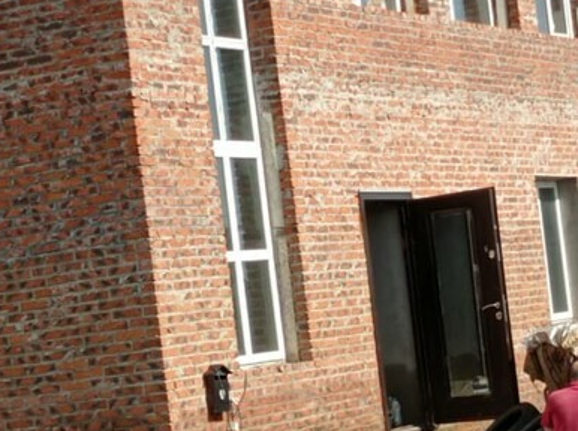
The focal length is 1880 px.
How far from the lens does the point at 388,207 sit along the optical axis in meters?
18.0

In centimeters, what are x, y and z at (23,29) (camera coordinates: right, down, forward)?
(-200, -140, 1436)

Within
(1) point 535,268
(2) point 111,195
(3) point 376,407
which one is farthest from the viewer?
(1) point 535,268

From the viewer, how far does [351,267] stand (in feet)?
54.6

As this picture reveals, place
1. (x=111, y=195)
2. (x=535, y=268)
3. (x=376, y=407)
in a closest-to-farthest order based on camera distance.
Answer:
(x=111, y=195) → (x=376, y=407) → (x=535, y=268)

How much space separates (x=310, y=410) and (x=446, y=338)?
8.41 feet

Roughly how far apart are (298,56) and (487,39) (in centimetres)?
367

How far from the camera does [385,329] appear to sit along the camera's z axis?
18.1 m

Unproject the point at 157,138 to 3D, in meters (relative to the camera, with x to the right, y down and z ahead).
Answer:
(-0.98, -0.58, 14.25)

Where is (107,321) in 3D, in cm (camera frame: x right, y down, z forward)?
(-136, 79, 1406)

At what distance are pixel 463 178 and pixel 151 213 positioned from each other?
5417mm

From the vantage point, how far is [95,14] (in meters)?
14.1

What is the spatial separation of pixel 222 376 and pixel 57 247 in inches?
62.4

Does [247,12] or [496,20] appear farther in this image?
[496,20]

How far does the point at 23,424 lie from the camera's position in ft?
46.9

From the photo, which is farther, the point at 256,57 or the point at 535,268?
the point at 535,268

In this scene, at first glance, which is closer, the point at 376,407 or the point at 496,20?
the point at 376,407

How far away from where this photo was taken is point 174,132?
1445 cm

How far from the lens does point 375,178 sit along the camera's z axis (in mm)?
17198

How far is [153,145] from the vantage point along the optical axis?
1418 cm

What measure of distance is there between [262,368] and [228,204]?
141 centimetres

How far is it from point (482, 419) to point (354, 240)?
2.38 m

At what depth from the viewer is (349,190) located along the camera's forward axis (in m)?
16.8
